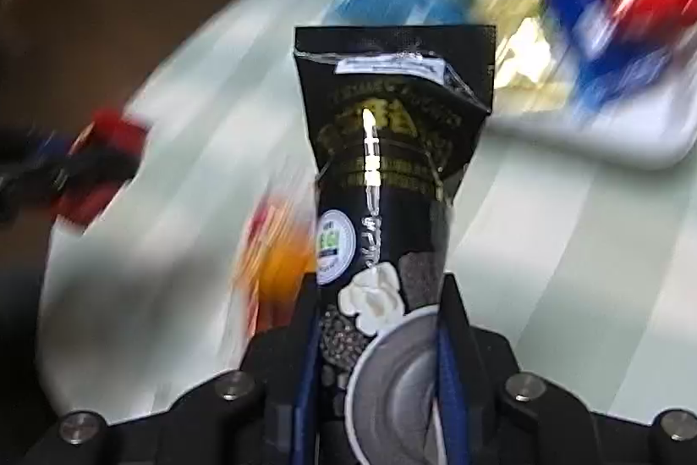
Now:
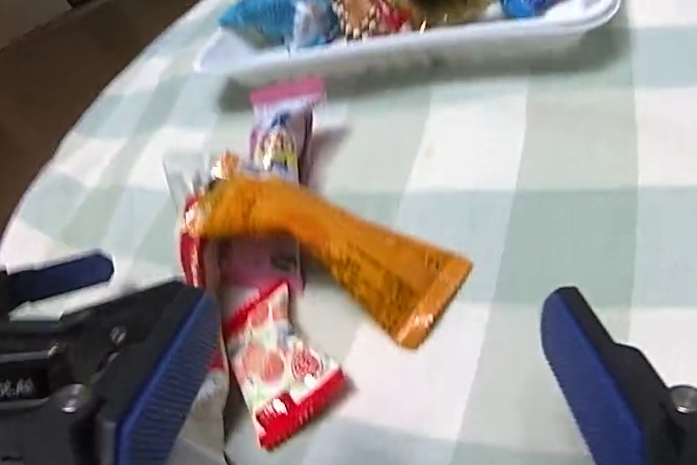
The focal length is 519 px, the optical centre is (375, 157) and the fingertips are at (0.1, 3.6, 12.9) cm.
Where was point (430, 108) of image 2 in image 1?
[500, 167]
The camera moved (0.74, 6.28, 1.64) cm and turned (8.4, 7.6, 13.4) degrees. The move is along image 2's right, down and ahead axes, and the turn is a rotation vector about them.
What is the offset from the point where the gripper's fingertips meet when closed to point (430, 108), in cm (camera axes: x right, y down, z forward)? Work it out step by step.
Match in image 1: (500, 167)
Lens distortion: small
Without the rotation = (500, 167) rotated by (-8.4, -7.6, -13.4) degrees = (438, 221)
Parallax in y = 221 − 108 = 113 px
Pixels from centre = 221 − 157 = 64 px
Depth = (focal length × move down − pixels from centre × move ahead) / parallax = (519 × 6.28 − 64 × 1.64) / 113 = (3259.32 − 104.96) / 113 = 3154.36 / 113 = 27.9 cm
Right of the camera = (x − centre x) × depth / focal length = (430 − 375) × 27.9 / 519 = 3.0 cm
Down from the camera = (y − centre y) × depth / focal length = (108 − 157) × 27.9 / 519 = -2.6 cm
Offset = (right, down, depth) − fingertips = (3.0, -2.6, 27.9) − (0.1, 3.6, 12.9) = (2.9, -6.2, 15.0) cm
Would closing now pinch that exact spot? no
